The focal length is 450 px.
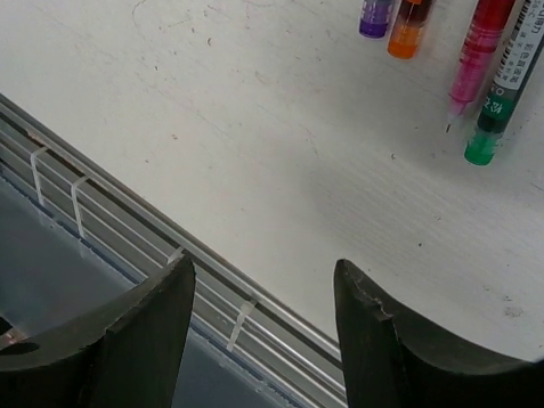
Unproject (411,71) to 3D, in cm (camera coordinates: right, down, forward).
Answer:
(4.9, -4.7, 15.8)

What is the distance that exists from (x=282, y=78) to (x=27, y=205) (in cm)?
33.8

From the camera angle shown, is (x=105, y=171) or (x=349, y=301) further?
(x=105, y=171)

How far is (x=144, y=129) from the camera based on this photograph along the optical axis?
26.3 cm

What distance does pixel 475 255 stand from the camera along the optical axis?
0.184 meters

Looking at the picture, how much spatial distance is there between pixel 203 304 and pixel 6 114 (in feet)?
0.722

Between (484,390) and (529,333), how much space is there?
0.174 metres

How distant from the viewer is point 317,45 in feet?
0.568

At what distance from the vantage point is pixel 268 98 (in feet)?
0.658

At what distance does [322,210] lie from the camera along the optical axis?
218 mm

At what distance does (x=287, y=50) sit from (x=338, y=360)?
0.647ft

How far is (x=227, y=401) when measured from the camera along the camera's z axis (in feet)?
1.390

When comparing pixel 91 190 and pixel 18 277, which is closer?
pixel 91 190

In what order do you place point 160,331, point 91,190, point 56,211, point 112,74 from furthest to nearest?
1. point 56,211
2. point 91,190
3. point 112,74
4. point 160,331

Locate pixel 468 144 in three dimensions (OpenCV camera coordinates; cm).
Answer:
(6.9, -2.1, 15.5)

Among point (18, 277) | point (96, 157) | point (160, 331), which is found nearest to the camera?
point (160, 331)

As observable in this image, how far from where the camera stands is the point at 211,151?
9.47 inches

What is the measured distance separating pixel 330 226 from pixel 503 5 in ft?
0.402

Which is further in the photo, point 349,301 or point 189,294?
point 189,294

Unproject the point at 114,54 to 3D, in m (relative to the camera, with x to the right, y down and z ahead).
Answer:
(-0.084, -0.080, 0.242)

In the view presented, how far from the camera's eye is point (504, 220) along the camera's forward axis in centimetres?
16.8

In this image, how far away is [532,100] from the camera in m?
0.141
